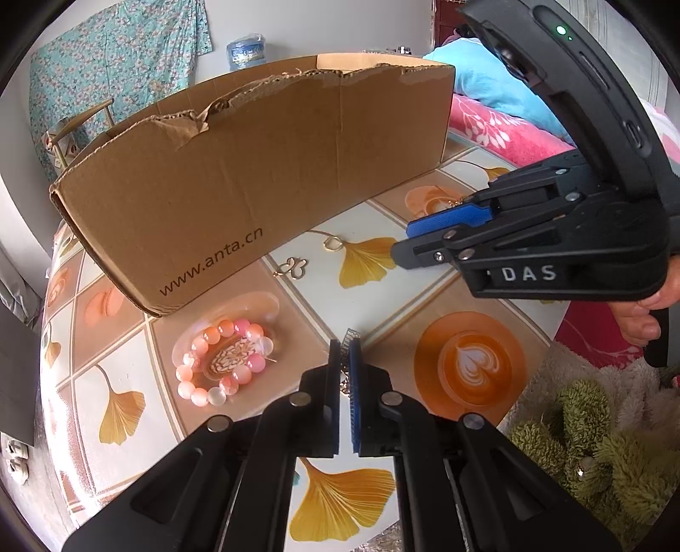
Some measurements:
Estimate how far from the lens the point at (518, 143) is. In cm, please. 27.2
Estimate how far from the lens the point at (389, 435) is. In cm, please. 7.0
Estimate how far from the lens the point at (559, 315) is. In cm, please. 12.8
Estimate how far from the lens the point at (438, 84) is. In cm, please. 15.6
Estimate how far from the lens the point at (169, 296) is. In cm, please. 13.6
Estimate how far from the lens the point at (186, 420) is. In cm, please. 10.5
